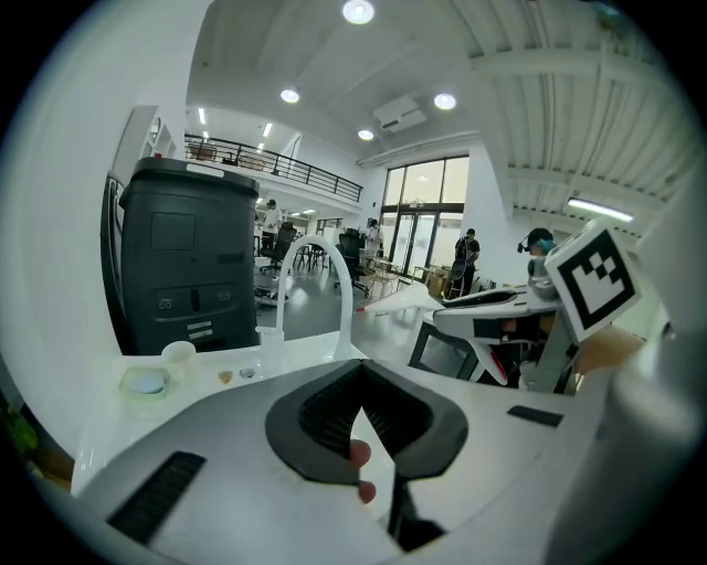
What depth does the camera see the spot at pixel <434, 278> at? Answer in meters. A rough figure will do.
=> Around 3.83 meters.
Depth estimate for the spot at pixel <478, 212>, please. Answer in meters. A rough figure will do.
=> Around 3.35 meters.
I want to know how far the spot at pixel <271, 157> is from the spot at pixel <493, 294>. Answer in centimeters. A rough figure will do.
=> Around 627 centimeters.
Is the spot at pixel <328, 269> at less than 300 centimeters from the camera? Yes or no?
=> No.
